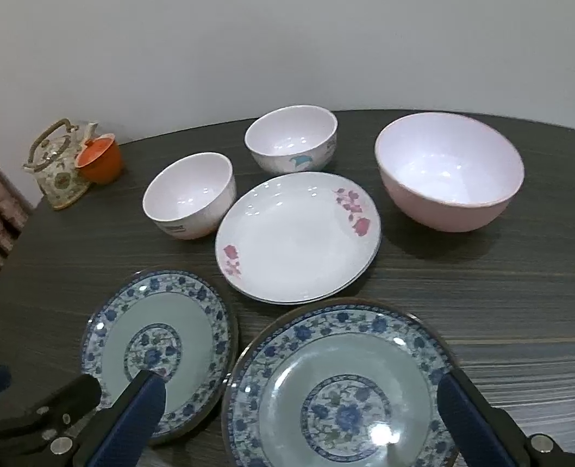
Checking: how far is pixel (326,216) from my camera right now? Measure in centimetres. around 36.8 cm
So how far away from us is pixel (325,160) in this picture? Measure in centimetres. around 39.5 cm
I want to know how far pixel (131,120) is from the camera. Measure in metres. around 0.592 m
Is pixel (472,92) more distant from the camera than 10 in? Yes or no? yes
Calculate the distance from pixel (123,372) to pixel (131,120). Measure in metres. around 0.493 m
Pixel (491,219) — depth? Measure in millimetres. around 269 mm
